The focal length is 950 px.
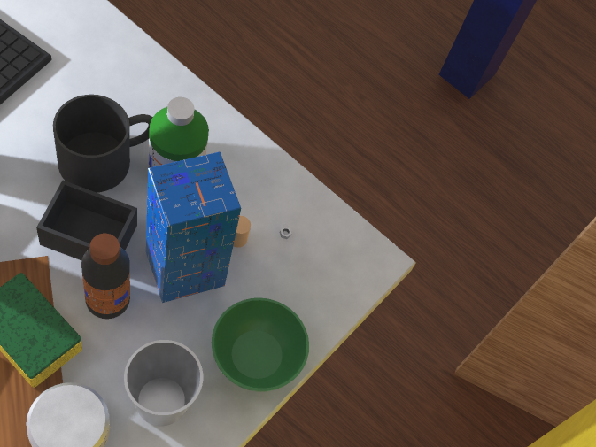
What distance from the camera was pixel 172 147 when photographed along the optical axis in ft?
3.55

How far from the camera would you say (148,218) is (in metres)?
1.05

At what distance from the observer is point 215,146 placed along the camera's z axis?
1.22 meters

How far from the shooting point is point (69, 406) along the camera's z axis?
1.00 meters

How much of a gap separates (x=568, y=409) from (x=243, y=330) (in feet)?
3.17

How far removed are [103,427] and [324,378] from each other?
938mm

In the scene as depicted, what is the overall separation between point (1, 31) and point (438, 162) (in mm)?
1186

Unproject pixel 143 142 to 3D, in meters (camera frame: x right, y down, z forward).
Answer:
(-0.195, -0.102, 1.203)

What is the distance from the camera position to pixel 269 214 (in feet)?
3.88

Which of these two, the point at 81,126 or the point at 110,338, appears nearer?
the point at 110,338

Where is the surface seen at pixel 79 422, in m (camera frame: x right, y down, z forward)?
(-0.229, 0.208, 0.994)

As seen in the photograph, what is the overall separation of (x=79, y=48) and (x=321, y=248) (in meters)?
0.42

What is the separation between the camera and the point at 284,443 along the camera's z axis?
1821 millimetres

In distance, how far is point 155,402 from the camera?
104.8 cm

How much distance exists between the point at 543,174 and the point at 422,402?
2.110 feet

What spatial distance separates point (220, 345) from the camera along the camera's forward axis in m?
1.08

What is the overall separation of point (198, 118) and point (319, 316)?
27.3 centimetres

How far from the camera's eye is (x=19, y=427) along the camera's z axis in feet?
3.33

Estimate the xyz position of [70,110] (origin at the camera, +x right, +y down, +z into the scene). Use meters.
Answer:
(-0.271, -0.135, 1.131)
